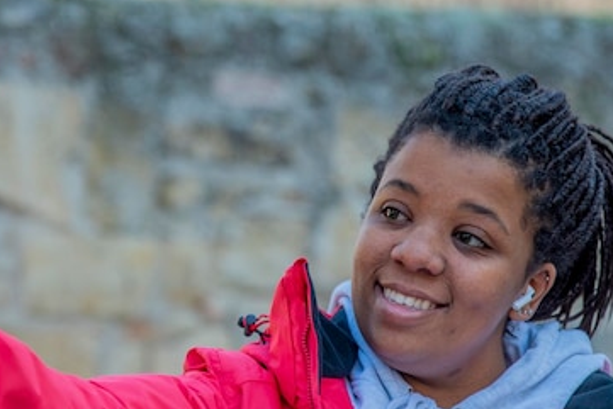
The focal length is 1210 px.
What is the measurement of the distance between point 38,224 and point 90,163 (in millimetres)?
233

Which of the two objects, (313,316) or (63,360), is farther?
(63,360)

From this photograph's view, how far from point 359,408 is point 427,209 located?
282 mm

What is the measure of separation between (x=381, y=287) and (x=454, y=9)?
2.26 m

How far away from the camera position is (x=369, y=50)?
3.65m

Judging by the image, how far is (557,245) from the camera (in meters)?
1.80

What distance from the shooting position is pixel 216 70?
356 cm

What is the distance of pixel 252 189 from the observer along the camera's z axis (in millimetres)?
3547

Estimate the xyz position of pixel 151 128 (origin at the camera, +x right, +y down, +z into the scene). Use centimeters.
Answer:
(-45, -22, 352)

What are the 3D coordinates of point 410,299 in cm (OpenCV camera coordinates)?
(14, 13, 163)

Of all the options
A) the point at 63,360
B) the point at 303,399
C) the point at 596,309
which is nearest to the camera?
the point at 303,399

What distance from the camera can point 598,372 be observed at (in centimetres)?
179

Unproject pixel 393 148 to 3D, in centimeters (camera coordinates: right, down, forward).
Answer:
(13, -8, 182)

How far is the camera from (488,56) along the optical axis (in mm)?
3690

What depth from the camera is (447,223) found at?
5.41 ft

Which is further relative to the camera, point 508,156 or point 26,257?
point 26,257

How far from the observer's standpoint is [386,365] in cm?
167

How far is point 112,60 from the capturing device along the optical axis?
139 inches

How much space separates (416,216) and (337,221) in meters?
1.91

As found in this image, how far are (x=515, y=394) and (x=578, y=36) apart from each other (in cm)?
221

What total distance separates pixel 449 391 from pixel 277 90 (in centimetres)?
196

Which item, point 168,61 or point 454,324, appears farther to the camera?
point 168,61

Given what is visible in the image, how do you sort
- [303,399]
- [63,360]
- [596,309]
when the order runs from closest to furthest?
[303,399], [596,309], [63,360]
